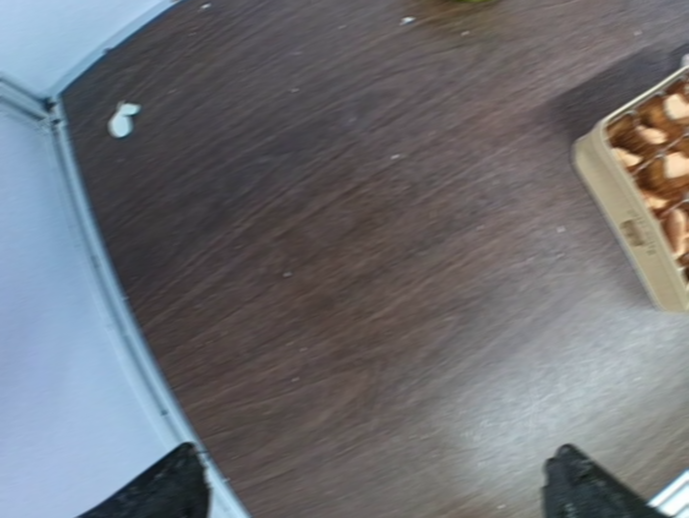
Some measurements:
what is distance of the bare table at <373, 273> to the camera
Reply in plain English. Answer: 32.7 cm, roughly.
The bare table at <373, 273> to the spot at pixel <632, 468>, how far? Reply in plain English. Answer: Estimated: 30.7 cm.
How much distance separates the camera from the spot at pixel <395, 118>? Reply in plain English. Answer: It's about 33.5 cm away.
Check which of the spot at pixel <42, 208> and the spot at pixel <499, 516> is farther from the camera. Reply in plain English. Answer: The spot at pixel <42, 208> sits farther back.
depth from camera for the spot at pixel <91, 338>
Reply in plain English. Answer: Around 34.4 cm.
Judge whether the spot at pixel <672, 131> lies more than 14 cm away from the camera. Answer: yes
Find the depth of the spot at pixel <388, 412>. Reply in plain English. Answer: Approximately 31.6 cm.
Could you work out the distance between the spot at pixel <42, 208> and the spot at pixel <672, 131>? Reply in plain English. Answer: It's about 61.2 cm.
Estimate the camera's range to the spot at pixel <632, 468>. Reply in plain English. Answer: Approximately 28.4 cm.
